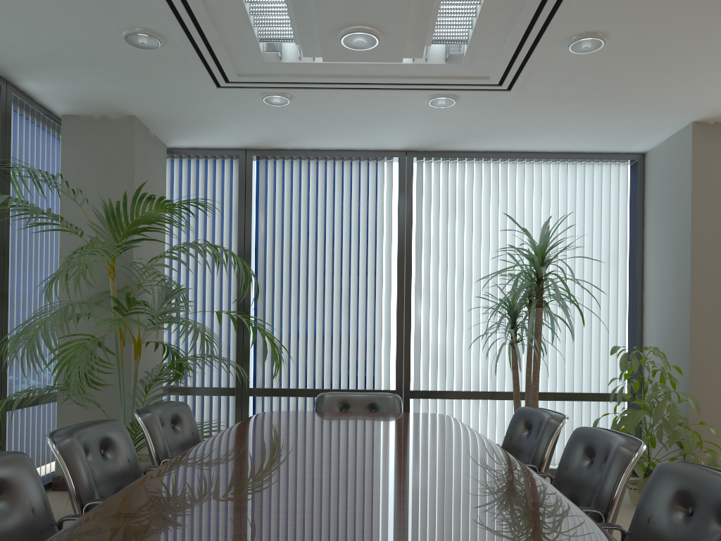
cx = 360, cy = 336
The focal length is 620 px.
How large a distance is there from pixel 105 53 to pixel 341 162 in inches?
97.6

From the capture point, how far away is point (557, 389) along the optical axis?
5.96 meters

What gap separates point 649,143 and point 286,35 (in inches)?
139

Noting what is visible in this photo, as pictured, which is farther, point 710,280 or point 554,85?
point 710,280

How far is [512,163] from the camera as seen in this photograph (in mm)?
5957

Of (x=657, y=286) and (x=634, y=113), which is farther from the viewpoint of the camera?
(x=657, y=286)

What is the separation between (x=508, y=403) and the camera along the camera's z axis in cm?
595

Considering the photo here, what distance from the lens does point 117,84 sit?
4404 mm

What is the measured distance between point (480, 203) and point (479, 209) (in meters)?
0.05

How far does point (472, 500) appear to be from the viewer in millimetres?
1964

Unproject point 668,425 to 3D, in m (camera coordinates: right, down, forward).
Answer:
(2.26, 0.65, 4.55)

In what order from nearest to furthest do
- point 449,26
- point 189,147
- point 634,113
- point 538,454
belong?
1. point 538,454
2. point 449,26
3. point 634,113
4. point 189,147

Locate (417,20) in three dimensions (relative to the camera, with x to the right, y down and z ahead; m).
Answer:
(0.30, -1.67, 3.28)

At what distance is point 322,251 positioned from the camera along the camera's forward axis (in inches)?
234

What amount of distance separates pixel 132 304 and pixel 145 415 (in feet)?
2.90

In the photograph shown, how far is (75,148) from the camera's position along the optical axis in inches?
198

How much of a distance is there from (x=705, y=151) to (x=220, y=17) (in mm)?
3877

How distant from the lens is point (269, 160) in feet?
19.6

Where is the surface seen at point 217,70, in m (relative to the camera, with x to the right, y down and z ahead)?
(-0.95, -1.77, 4.13)

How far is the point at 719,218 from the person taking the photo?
4.98m

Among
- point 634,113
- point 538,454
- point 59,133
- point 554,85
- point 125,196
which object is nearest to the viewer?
point 538,454

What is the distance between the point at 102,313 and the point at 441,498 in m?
3.90

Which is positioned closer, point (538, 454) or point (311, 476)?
point (311, 476)
